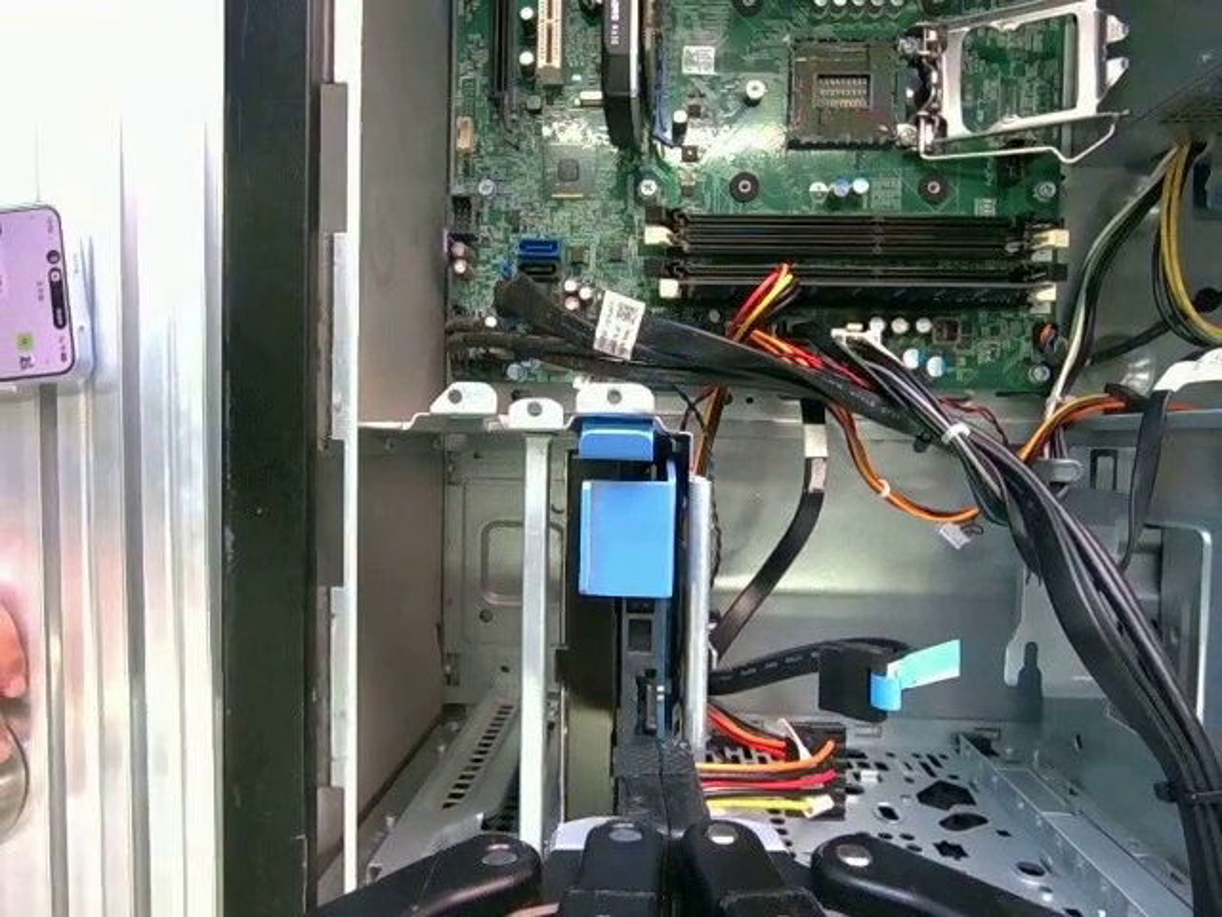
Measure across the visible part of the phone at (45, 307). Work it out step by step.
True span ≈ 7.7 cm
Edge pixels: (45, 207), (45, 383)
Span in pixels = 383 - 207 = 176 px
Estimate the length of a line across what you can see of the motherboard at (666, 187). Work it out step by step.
True span ≈ 24.3 cm
Edge pixels: (452, 182), (1061, 198)
Span in pixels = sqrt((1061 - 452)^2 + (198 - 182)^2) = 609 px
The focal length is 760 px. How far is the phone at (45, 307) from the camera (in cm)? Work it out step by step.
Distance = focal length * true span / span in pixels = 760 * 7.7 / 176 = 33.2 cm
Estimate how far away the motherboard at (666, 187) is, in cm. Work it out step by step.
Distance = focal length * true span / span in pixels = 760 * 24.3 / 609 = 30.3 cm
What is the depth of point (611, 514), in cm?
17.0
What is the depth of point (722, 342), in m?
0.232
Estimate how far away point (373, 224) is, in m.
0.234
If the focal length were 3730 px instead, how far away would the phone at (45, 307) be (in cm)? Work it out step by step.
Distance = focal length * true span / span in pixels = 3730 * 7.7 / 176 = 163.2 cm
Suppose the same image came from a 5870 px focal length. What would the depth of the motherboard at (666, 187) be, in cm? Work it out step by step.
Distance = focal length * true span / span in pixels = 5870 * 24.3 / 609 = 234.2 cm
